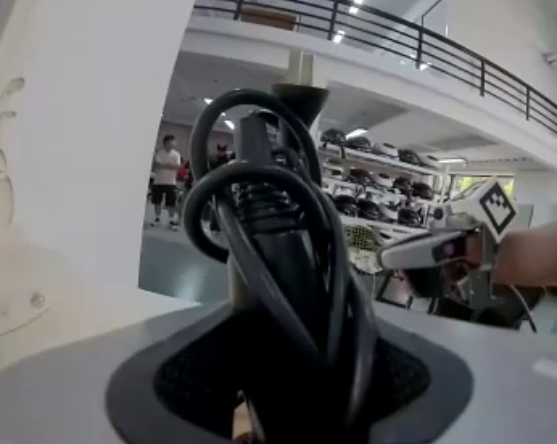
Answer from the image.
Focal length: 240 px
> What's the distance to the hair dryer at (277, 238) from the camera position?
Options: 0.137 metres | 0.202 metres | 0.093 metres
0.093 metres
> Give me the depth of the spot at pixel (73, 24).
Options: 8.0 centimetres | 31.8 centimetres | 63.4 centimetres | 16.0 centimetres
31.8 centimetres
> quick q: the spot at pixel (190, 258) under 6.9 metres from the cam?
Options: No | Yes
Yes
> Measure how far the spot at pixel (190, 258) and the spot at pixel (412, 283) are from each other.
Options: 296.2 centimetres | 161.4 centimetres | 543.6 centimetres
296.2 centimetres
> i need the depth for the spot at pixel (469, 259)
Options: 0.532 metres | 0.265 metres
0.265 metres
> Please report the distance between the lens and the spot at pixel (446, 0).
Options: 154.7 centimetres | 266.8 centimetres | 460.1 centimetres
266.8 centimetres
